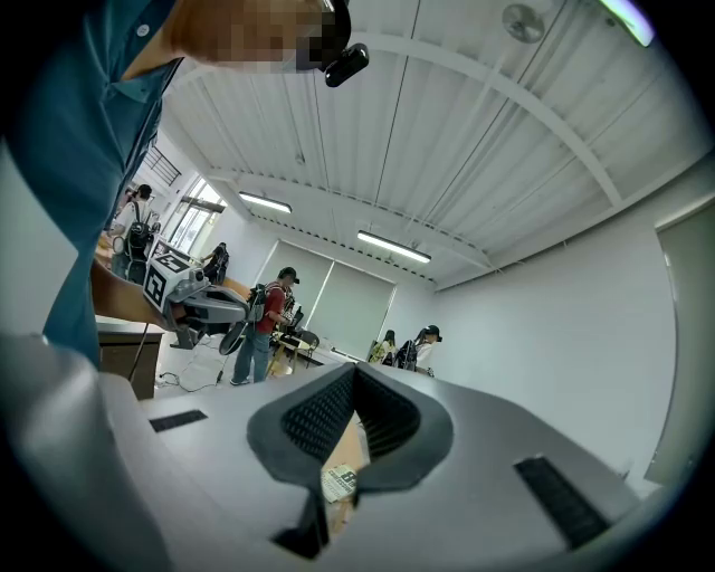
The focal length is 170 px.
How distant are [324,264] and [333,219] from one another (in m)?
1.457

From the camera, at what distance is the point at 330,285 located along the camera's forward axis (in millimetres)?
4101

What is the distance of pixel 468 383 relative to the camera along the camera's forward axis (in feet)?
6.102

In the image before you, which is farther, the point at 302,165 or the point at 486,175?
the point at 302,165

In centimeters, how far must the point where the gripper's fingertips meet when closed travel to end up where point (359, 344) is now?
399.9

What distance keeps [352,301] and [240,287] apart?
2900 millimetres

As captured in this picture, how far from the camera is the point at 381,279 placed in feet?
13.467

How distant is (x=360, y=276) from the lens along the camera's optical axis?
4119mm

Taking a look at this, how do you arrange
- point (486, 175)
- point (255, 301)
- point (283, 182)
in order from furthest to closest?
point (283, 182) > point (255, 301) > point (486, 175)

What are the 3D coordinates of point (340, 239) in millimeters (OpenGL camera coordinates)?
(-422, 974, -3765)

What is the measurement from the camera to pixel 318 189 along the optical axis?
2253 millimetres

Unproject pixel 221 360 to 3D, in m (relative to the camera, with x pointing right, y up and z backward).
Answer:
(-1.927, -1.105, -1.851)

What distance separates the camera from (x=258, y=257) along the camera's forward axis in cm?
402.2

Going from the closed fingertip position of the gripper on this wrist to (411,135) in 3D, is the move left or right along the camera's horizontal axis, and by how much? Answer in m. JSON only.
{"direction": "right", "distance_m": 0.458}

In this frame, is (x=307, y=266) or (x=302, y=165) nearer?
(x=302, y=165)

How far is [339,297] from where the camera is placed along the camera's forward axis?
4.059 metres

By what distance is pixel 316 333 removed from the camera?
388.9 centimetres

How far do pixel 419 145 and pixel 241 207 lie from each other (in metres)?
4.303

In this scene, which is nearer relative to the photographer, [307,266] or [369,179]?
[369,179]

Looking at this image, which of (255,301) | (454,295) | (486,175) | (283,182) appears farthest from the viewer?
(454,295)

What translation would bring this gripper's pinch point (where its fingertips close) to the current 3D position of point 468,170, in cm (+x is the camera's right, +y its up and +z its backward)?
(100.7, 106.9, -109.0)

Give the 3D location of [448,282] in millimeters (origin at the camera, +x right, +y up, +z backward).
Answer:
(1915, -1, -3323)

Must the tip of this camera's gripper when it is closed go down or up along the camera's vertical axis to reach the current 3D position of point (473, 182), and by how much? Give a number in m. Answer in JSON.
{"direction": "up", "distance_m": 1.008}

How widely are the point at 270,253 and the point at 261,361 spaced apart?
3.242m

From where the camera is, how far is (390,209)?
218.3 cm

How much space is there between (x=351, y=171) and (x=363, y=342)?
3446 millimetres

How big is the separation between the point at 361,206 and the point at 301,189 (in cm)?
96.1
